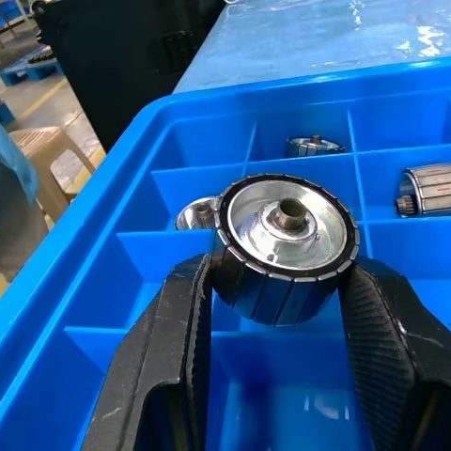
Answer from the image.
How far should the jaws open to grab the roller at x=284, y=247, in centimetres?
roughly 3.4 centimetres
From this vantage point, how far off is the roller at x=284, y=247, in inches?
Maybe 3.4 inches.
